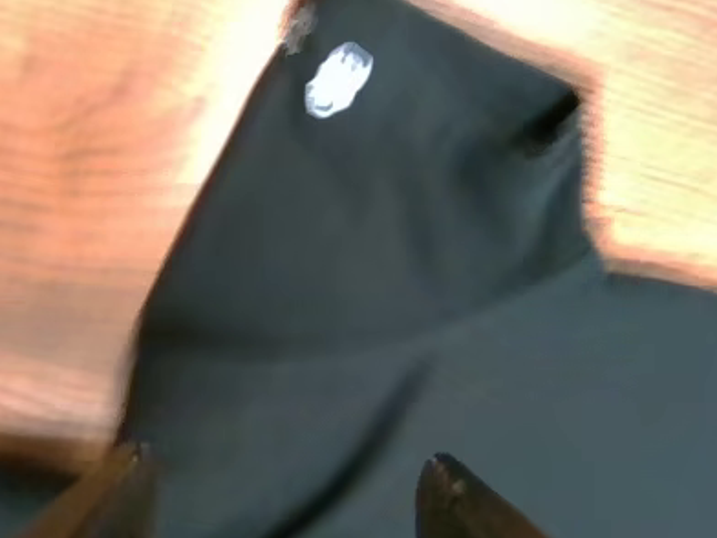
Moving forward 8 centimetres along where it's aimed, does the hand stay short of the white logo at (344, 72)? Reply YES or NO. YES
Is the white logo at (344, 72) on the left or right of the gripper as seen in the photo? right
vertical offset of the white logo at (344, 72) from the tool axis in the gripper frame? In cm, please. 3.7 centimetres up
